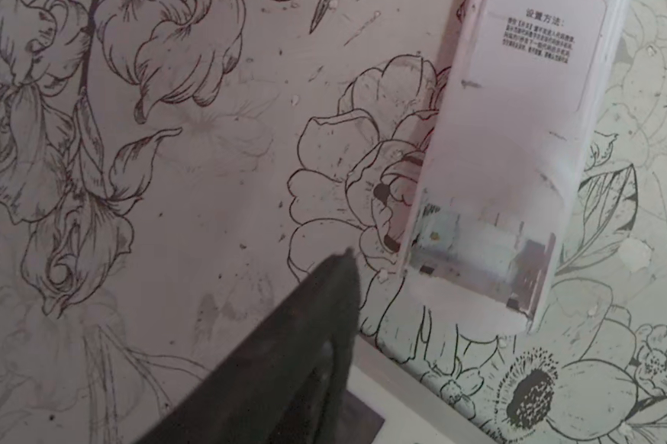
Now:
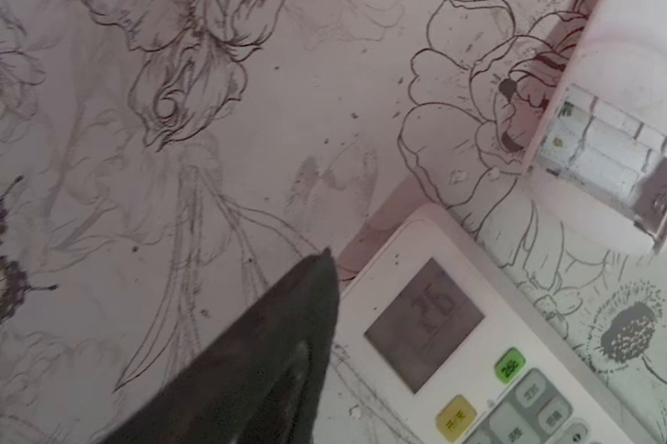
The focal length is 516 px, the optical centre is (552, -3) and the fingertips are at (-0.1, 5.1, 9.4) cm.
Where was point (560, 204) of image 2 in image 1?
[438, 298]
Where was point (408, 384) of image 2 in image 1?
out of view
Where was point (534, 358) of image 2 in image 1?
out of view
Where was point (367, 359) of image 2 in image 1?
out of view
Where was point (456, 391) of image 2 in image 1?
out of view
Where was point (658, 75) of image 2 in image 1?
[503, 165]
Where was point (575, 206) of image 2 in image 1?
[451, 298]
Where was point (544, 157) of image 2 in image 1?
[418, 256]
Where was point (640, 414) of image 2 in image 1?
out of view
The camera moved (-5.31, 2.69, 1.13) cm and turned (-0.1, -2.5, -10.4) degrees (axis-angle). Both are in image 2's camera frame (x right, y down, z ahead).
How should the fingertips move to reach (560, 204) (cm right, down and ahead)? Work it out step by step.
Same point in image 1: (438, 298)
Lens distortion: small
Without the rotation = (438, 298) rotated by (0.1, 2.5, 10.4) degrees = (410, 270)
Disparity in x = 410 − 560 = -150 px
Pixels from centre = 410 − 552 = -142 px
Depth = (focal length × move right − pixels from centre × move ahead) ÷ disparity = (516 × (-5.31) − (-142) × 1.13) ÷ (-150) = (-2739.96 − (-160.46)) ÷ (-150) = -2579.5 ÷ (-150) = 17.2 cm
Right of the camera ≈ 0.3 cm
Down from the camera ≈ 6.5 cm
Offset = (right, down, depth) − fingertips = (0.3, 6.5, 17.2) − (-0.1, 5.1, 9.4) = (0.4, 1.4, 7.8) cm
Between the fingers? no
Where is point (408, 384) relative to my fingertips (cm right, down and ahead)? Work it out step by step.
Same point in image 1: out of view, so can't triangulate
Depth by eye ≈ 18.2 cm
Right of the camera ≈ -5.0 cm
Down from the camera ≈ 12.8 cm
Offset = (right, down, depth) − fingertips = (-5.0, 12.8, 18.2) − (-0.1, 5.1, 9.4) = (-4.9, 7.7, 8.8) cm
Between the fingers? no
